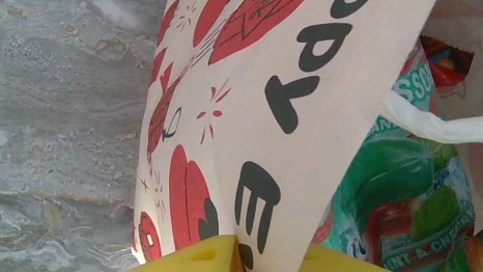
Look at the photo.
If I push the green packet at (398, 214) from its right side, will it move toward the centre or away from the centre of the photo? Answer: Toward the centre
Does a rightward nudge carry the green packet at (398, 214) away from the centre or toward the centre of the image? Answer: Away from the centre
